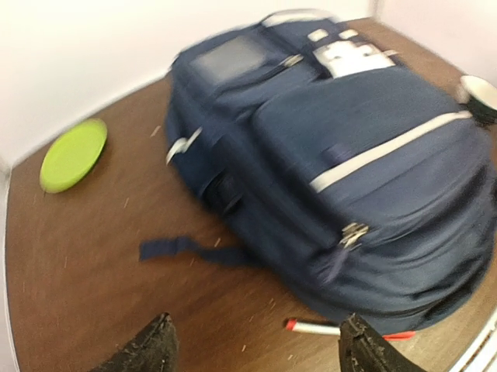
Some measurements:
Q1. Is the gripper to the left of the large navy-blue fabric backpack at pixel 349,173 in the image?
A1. yep

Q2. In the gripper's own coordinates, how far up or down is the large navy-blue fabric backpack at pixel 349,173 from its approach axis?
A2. 0.031 meters up

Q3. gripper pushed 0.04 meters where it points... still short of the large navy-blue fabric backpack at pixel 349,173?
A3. yep

